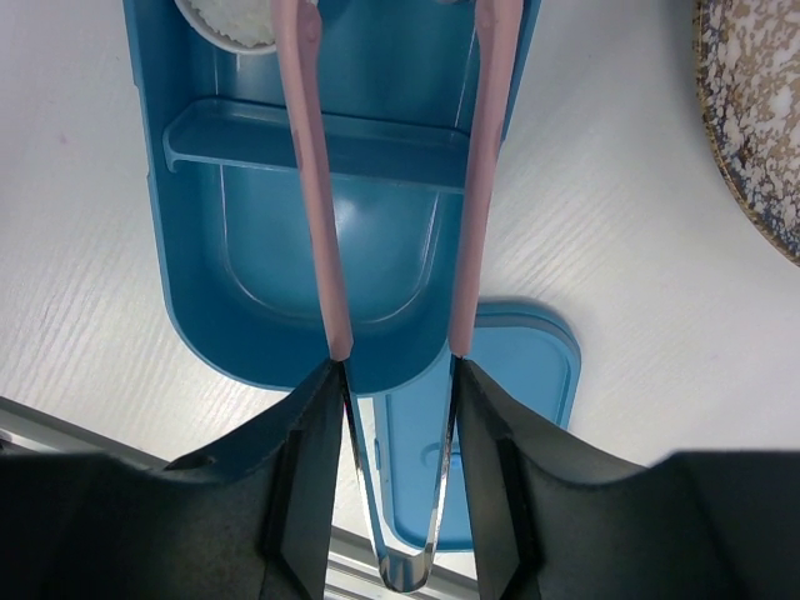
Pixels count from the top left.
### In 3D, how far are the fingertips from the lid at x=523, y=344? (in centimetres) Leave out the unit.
9.4

